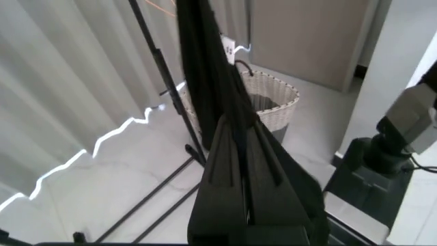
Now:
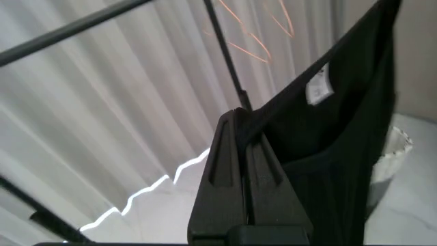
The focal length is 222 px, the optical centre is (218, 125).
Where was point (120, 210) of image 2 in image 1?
[27, 195]
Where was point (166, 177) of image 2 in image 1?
[84, 152]
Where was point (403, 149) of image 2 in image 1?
[293, 101]
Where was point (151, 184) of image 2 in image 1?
[65, 161]
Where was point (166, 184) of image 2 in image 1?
[84, 159]
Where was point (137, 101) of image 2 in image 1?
[34, 66]
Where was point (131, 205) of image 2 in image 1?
[41, 186]
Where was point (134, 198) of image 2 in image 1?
[44, 179]
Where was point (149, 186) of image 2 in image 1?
[63, 163]
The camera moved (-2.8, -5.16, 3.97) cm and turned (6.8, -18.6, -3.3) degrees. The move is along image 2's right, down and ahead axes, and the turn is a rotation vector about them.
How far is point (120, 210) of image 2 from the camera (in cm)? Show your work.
In image 1: (27, 195)
Lens distortion: small
Without the rotation = (27, 195) rotated by (-6.8, 18.6, 3.3) degrees = (120, 201)
Parallax in y = 201 − 210 = -9 px, too small to triangulate
Depth by eye ≈ 156.5 cm
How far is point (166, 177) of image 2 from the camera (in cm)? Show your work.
In image 1: (84, 152)
Lens distortion: small
Without the rotation = (84, 152) rotated by (-6.8, 18.6, 3.3) degrees = (165, 169)
Parallax in y = 169 − 177 = -8 px, too small to triangulate
Depth by eye ≈ 166.3 cm
